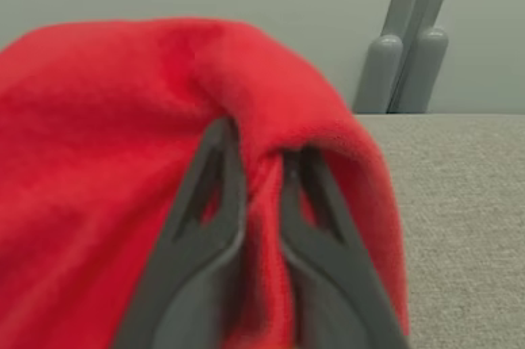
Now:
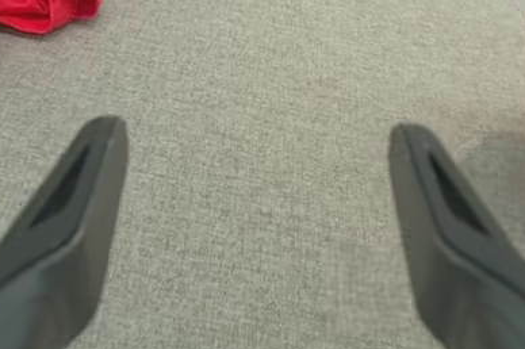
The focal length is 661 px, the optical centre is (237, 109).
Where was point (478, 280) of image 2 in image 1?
on the gripper
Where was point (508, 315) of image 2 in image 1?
on the gripper
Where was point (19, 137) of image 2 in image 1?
out of view
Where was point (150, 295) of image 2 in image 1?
out of view
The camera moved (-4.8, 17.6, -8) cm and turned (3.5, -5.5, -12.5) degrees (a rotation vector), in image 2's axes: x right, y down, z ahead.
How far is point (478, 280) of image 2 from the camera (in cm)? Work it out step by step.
In image 1: it moves with the camera, so can't triangulate
Estimated depth: about 7.5 cm
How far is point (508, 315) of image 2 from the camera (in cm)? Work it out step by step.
In image 1: it moves with the camera, so can't triangulate
Estimated depth: about 7.1 cm
